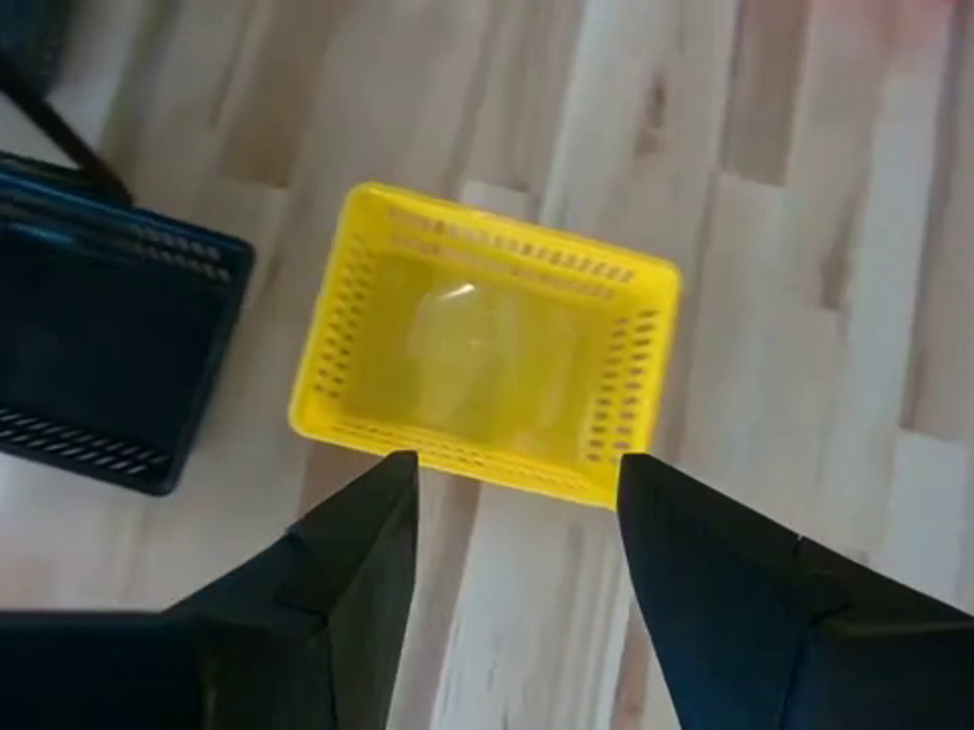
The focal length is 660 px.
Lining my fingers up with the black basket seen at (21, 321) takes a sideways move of 23.0 centimetres left.
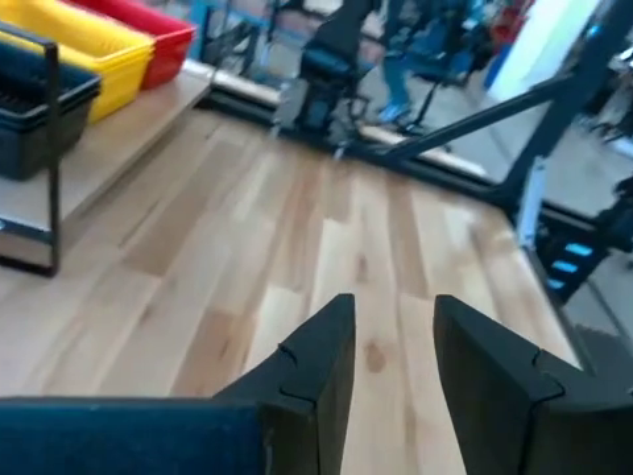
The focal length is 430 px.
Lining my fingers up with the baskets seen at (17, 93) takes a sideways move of 32.0 centimetres left.
